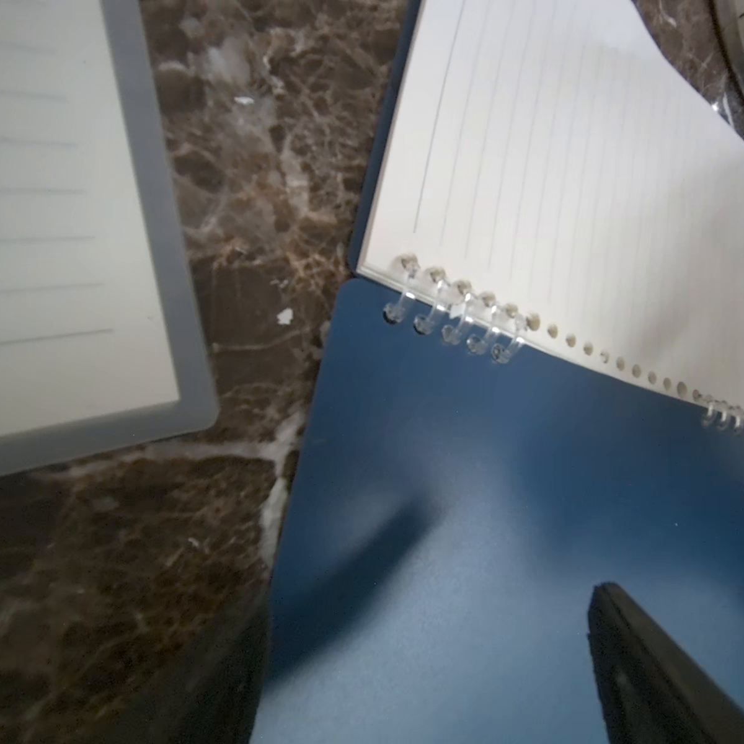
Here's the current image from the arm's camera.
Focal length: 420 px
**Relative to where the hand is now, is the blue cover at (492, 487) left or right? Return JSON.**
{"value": "right"}

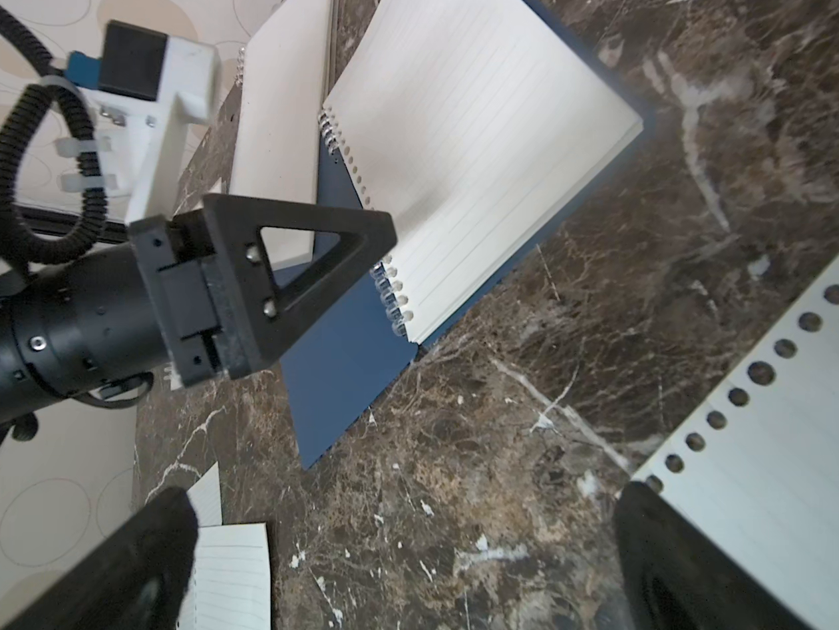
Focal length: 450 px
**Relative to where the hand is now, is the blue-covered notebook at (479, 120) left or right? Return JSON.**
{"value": "right"}

